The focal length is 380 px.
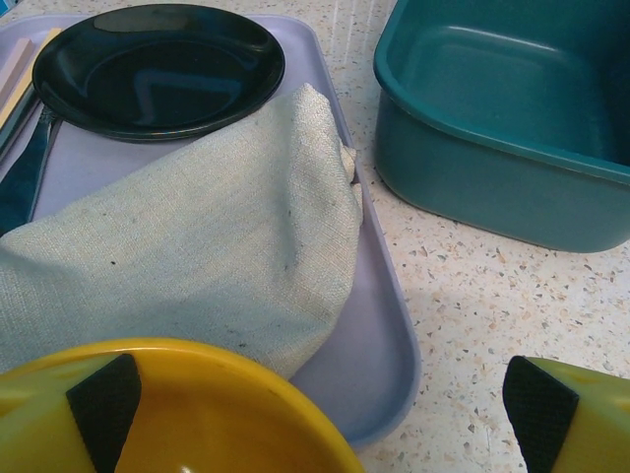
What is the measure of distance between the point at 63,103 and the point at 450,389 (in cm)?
24.7

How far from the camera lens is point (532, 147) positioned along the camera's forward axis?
14.8 centimetres

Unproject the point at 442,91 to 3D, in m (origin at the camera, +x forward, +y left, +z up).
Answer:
(0.276, -0.092, 0.105)

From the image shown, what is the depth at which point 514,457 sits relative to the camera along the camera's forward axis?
0.461 feet

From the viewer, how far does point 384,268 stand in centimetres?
17.4

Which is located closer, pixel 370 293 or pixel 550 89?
pixel 370 293

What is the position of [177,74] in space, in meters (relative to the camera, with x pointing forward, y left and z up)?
(0.253, 0.091, 0.107)

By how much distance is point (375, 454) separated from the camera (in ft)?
0.45

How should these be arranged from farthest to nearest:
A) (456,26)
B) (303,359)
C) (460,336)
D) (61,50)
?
(456,26)
(61,50)
(460,336)
(303,359)

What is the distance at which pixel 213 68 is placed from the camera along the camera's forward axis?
25.8 cm

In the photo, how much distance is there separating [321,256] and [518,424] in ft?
0.28

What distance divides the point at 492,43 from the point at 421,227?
0.22 metres

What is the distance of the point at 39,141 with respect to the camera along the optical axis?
0.21m

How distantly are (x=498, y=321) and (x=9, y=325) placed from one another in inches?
7.53

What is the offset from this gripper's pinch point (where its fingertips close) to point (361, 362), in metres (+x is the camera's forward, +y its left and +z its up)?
(0.061, -0.018, -0.017)

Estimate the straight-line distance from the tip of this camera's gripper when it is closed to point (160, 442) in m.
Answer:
0.06

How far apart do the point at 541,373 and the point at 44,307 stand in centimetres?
15.7

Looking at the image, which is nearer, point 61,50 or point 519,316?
point 519,316

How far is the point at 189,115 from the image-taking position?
22.5 cm

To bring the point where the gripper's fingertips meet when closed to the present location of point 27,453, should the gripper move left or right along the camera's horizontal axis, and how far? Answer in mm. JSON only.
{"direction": "left", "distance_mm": 46}

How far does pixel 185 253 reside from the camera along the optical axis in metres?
0.16

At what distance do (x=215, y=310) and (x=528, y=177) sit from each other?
13.9cm

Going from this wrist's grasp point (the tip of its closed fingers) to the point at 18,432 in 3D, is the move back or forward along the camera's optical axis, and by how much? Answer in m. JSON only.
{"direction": "back", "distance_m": 0.035}

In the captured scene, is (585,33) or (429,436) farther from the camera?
(585,33)

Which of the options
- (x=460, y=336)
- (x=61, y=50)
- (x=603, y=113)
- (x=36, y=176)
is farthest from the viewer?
(x=603, y=113)

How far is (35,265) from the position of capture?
15.4 cm

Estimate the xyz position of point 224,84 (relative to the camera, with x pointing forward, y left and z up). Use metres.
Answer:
(0.246, 0.058, 0.098)
